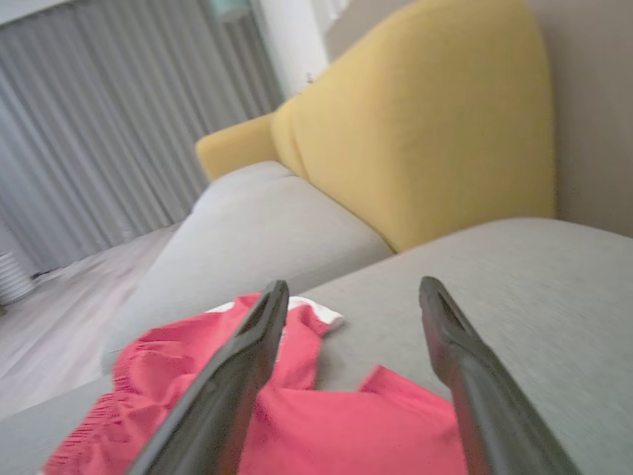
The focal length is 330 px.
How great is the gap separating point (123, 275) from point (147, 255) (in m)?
0.311

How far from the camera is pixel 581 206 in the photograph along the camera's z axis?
55.1 centimetres

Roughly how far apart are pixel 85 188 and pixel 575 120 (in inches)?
152.56

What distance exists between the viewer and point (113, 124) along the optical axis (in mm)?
3260

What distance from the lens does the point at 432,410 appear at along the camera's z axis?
0.182m

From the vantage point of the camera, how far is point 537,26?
485 mm

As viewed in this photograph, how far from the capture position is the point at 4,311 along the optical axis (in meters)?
2.507

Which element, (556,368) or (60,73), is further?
(60,73)

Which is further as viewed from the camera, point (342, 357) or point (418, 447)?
point (342, 357)

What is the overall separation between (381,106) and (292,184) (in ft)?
2.578

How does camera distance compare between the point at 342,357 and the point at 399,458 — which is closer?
the point at 399,458

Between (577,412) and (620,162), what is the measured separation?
0.494 meters

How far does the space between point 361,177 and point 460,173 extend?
0.754ft

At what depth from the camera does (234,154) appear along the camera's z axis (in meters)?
2.711

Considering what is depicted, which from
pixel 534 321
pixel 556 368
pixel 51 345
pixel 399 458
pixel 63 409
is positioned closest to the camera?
pixel 399 458

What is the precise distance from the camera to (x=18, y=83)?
9.960ft

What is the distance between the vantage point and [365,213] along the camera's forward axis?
0.744m

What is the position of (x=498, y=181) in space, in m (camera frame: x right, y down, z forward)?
(0.305, -0.095, 0.527)

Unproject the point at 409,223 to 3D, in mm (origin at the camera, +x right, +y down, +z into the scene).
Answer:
(165, -24, 567)

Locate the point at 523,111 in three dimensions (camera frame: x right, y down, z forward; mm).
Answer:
(330, -202, 503)

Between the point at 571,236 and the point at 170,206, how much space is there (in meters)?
3.672

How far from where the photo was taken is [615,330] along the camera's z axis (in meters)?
0.203

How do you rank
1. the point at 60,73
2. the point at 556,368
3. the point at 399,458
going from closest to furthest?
the point at 399,458 → the point at 556,368 → the point at 60,73
